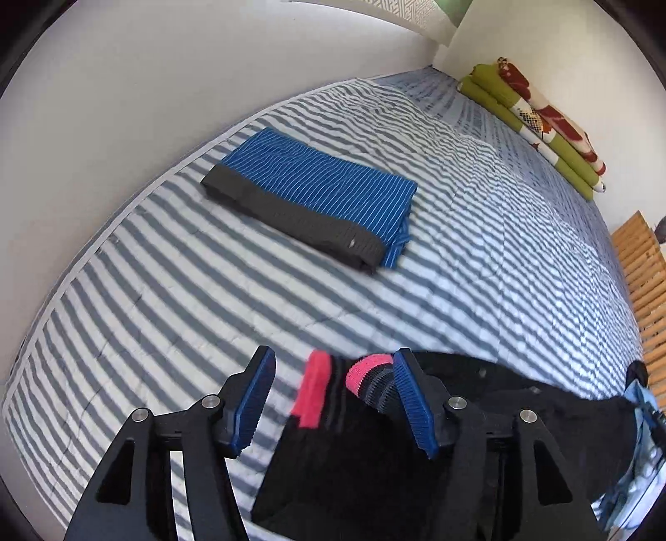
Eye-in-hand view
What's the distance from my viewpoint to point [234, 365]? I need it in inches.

Roughly 6.7 in.

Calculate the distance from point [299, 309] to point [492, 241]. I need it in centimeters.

They're about 26.8 cm apart.

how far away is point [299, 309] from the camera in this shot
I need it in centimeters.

Roughly 20.0 cm from the viewpoint.

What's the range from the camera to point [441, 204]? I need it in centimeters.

Roughly 30.1 cm from the viewpoint.

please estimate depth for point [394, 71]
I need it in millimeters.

Looks like 624 mm.

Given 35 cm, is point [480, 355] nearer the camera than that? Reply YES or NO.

YES

